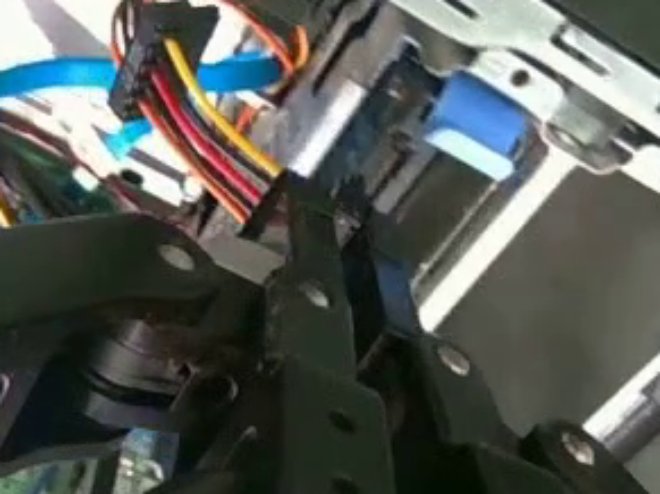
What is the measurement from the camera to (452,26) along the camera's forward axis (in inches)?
5.65

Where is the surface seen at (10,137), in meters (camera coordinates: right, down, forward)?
(-0.099, -0.034, 0.273)

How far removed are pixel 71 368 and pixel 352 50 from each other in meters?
0.106

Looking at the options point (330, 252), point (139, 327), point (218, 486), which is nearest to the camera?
point (218, 486)

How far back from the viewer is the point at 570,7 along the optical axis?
13.7 centimetres

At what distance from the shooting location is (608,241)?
9.73 inches

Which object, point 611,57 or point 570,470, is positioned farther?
point 611,57

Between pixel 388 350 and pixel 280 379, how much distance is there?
0.037 m

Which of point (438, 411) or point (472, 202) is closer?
point (438, 411)

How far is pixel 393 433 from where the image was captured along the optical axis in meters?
0.121

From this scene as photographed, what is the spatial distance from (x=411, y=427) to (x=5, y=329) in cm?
5.4

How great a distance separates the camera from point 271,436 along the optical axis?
84 millimetres

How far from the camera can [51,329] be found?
0.091 m

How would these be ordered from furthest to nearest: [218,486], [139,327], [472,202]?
[472,202]
[139,327]
[218,486]

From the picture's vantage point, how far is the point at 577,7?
0.137 m

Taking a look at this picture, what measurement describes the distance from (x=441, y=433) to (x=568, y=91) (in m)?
0.080

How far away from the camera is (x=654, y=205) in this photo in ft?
0.762

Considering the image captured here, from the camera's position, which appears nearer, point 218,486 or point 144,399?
point 218,486

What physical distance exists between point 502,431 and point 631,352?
87mm

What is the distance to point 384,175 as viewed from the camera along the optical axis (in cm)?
17.4

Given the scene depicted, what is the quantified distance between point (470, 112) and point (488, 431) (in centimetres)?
6.6

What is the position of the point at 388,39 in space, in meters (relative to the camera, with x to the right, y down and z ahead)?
(0.011, -0.039, 0.174)

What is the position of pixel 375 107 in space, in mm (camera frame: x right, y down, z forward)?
(8, -26, 173)
